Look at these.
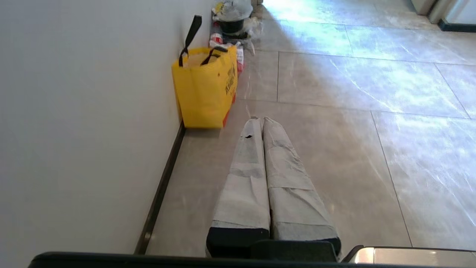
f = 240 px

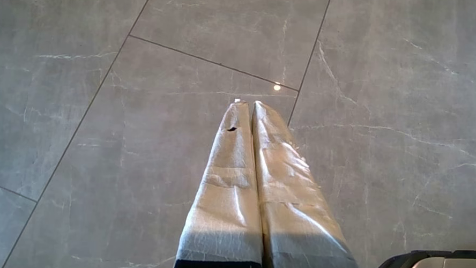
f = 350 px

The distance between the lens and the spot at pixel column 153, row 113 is 73.6 cm.
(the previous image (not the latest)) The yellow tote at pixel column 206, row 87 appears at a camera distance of 82.0 cm.
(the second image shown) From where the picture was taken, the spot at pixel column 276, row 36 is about 81.3 cm away.
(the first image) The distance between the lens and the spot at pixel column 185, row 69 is 78.3 cm.
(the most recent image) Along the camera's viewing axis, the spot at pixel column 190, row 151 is 71.1 cm out.
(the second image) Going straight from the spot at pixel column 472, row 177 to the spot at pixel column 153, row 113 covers 65.9 cm.
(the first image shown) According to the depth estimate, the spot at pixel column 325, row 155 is 90.8 cm from the camera.
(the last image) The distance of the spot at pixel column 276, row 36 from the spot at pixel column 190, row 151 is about 33.7 cm.
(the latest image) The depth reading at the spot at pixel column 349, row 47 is 81.0 cm.
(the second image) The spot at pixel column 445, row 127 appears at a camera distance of 75.3 cm.
